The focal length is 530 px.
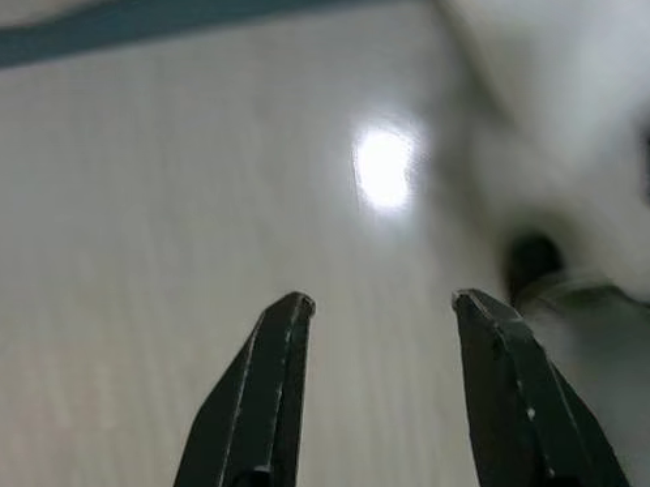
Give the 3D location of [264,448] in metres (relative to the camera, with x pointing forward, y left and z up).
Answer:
(0.068, 0.008, -0.026)

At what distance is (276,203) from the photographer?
2.389ft

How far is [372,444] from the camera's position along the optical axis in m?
0.750

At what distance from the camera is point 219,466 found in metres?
0.065

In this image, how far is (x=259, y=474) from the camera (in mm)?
65

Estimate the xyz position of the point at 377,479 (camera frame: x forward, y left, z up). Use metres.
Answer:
(0.759, -0.076, -0.340)

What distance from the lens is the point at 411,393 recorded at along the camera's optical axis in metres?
0.730

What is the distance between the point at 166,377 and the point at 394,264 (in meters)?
0.377

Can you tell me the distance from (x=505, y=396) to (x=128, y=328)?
78.6 centimetres

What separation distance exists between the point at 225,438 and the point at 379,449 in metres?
0.738

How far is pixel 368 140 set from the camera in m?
0.694

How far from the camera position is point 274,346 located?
86 millimetres

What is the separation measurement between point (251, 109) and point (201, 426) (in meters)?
0.680

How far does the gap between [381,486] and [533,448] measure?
2.515 feet

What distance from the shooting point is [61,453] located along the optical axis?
85.2cm

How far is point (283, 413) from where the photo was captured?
0.077 metres

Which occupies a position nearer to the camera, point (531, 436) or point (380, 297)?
point (531, 436)

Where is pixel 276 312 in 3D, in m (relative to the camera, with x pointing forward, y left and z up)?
(0.099, 0.009, -0.013)

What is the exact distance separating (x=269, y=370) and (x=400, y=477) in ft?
2.472

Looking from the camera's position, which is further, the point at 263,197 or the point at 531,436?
the point at 263,197
